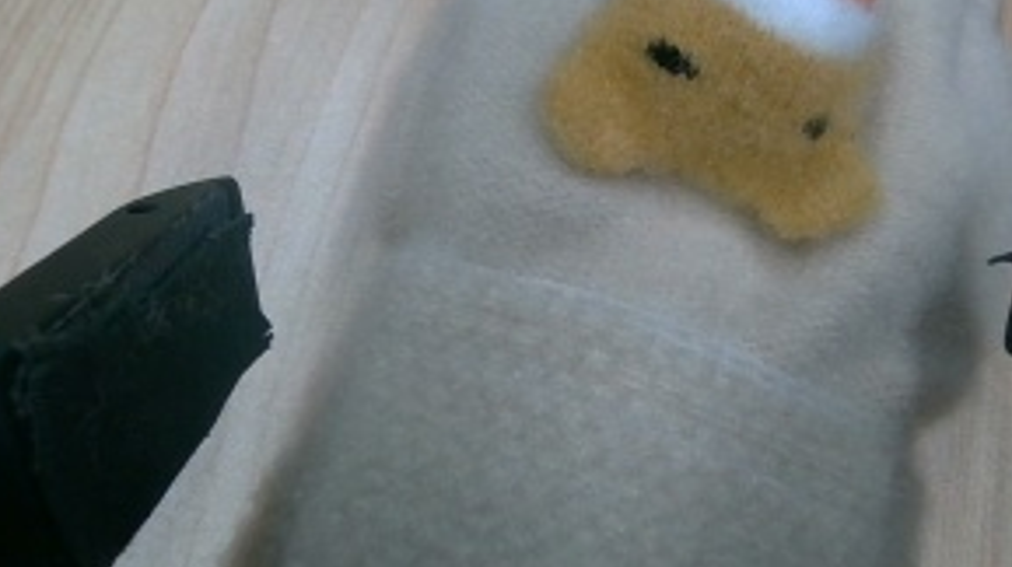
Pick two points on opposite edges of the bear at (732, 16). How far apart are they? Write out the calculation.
Physical size ≈ 3.2 cm
Opposite edges: (592, 12), (876, 22)
Apparent size = √((876 − 592)² + (22 − 12)²) = 284 px
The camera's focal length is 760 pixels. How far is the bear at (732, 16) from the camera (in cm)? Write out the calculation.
Distance = focal length × physical size / apparent size = 760 × 3.2 / 284 = 8.6 cm
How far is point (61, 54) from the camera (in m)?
0.138
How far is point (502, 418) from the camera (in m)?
0.079
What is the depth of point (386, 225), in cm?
10.0
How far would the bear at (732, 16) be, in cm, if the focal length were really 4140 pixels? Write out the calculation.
Distance = focal length × physical size / apparent size = 4140 × 3.2 / 284 = 46.6 cm
